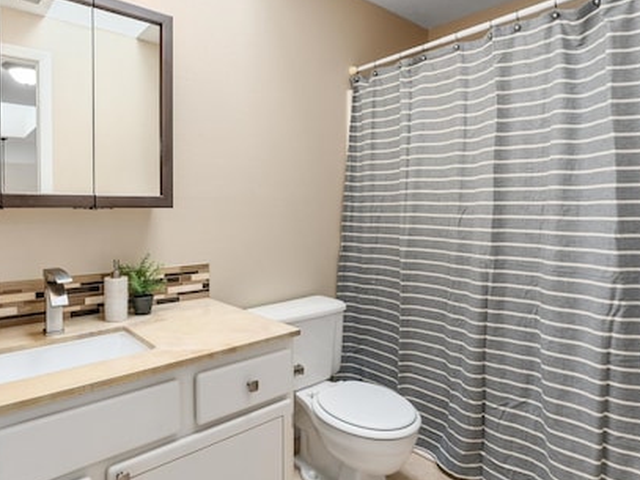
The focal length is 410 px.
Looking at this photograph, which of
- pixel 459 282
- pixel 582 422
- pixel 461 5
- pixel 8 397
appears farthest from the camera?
pixel 461 5

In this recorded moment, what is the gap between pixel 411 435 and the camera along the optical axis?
1.61 meters

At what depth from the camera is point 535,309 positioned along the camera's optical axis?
1.78 m

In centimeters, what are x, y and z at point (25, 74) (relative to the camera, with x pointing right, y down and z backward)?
(-95, -53, -118)

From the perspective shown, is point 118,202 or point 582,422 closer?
point 118,202

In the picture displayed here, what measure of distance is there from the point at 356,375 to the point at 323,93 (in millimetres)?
1558

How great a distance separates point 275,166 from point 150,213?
68cm

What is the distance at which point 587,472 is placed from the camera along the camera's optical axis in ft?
5.45

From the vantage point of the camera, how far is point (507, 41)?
180 centimetres

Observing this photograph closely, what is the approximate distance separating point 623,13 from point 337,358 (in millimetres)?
1739

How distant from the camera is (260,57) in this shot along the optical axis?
6.15ft

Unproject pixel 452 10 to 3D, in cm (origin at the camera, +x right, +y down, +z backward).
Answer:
(75, -136, -250)

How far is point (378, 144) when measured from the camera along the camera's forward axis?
7.39 ft

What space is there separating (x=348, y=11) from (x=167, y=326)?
192cm

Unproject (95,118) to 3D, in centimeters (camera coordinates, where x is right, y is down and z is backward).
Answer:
(-81, -43, -135)

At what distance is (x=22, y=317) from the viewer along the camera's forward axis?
4.14 ft

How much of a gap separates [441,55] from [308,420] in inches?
70.5

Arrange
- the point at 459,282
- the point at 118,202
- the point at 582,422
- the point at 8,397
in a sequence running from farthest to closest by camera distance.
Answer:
the point at 459,282
the point at 582,422
the point at 118,202
the point at 8,397

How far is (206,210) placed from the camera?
1.73 meters

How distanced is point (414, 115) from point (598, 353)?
122 cm

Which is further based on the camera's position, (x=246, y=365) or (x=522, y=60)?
(x=522, y=60)

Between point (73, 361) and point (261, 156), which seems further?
point (261, 156)

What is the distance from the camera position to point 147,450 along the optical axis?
1043 millimetres
